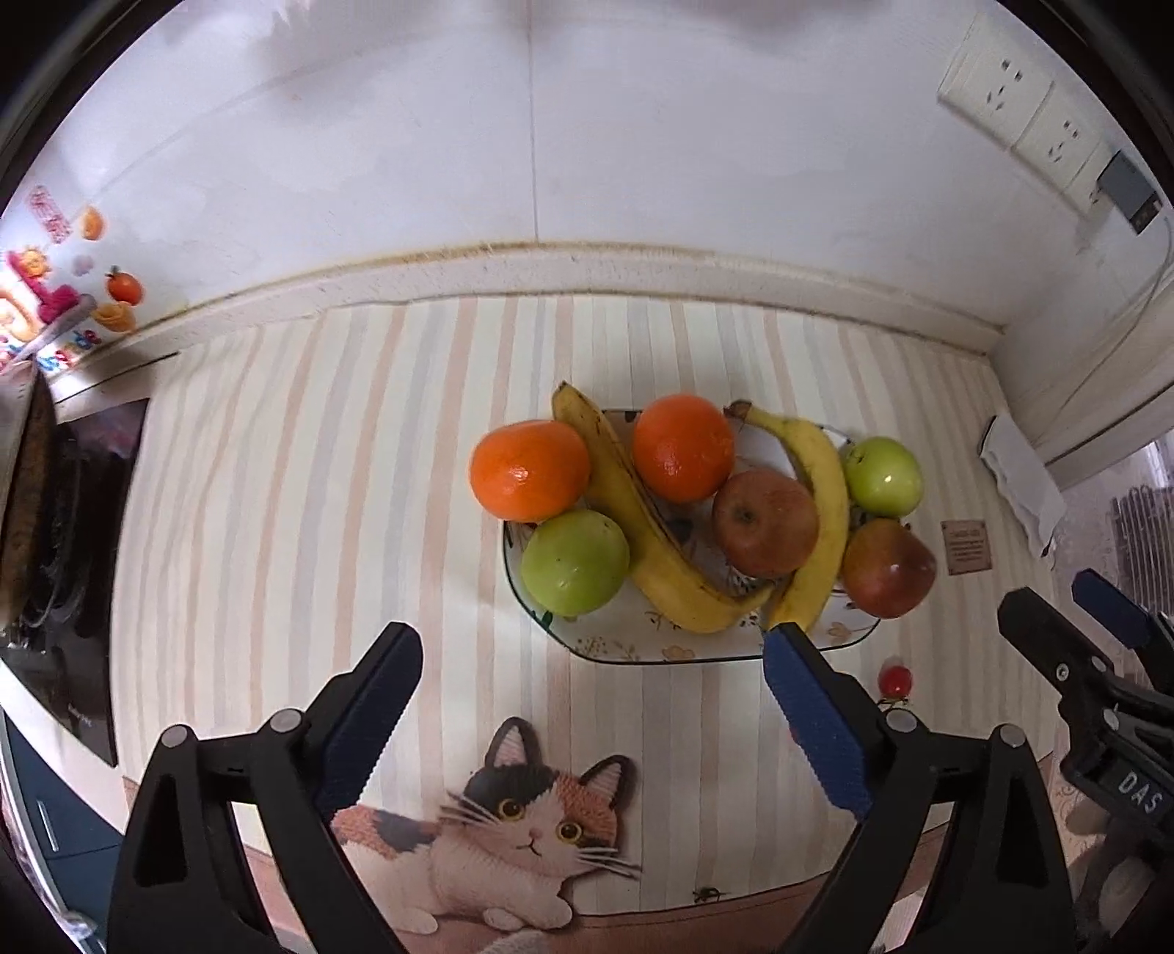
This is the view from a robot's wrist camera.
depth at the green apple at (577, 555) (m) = 0.22
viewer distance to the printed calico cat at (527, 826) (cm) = 23
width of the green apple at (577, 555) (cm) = 5
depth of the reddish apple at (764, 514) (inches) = 9
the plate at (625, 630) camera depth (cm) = 26
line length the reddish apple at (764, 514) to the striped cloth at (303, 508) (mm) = 309
